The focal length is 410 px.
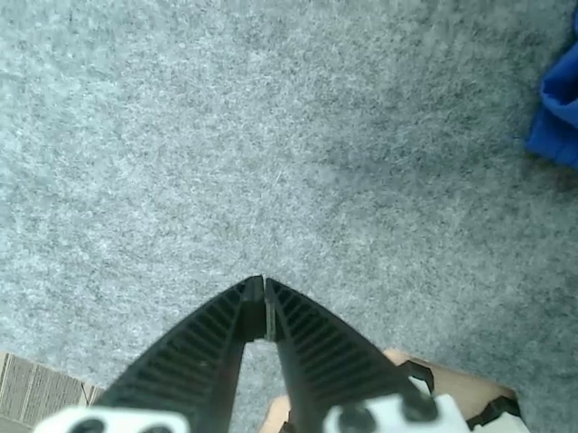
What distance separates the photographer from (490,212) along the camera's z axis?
7.33 inches

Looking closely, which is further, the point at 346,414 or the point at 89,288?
the point at 89,288

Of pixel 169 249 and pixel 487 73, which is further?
pixel 169 249

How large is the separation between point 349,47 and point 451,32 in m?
0.04

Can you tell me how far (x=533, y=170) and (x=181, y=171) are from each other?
0.518ft

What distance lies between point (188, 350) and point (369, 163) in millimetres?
119

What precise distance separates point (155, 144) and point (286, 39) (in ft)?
0.24

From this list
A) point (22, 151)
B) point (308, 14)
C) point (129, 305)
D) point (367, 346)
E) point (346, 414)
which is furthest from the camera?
point (129, 305)

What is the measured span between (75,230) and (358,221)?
5.44 inches

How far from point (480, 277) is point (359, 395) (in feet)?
0.45

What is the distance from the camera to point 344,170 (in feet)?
0.60

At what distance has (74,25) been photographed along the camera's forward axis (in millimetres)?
174

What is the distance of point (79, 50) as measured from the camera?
177mm

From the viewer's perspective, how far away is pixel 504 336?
0.20 metres

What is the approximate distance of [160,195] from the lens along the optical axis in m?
0.19

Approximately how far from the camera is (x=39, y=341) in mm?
220

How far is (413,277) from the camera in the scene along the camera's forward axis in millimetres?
196

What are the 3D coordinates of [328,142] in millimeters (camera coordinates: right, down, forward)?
(18, -33, 181)

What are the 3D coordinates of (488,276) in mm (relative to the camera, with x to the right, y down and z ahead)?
(96, 28, 195)

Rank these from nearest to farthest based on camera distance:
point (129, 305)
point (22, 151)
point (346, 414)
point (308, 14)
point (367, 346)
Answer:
point (346, 414)
point (367, 346)
point (308, 14)
point (22, 151)
point (129, 305)

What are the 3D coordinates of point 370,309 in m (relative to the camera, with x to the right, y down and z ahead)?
(0.041, 0.046, 0.202)

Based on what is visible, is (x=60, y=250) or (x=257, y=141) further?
(x=60, y=250)

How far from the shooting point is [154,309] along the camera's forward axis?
0.21 meters
